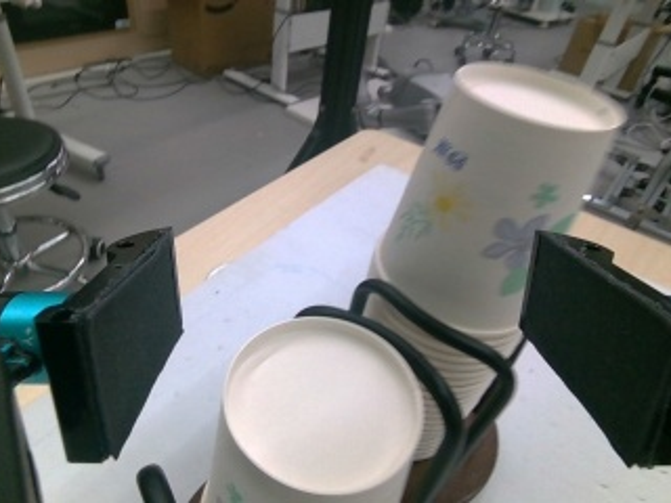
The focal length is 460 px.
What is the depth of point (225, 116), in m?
2.023
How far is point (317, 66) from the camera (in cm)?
259.0
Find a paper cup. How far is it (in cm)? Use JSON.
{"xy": [321, 411], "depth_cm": 12.5}
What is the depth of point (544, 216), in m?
0.141
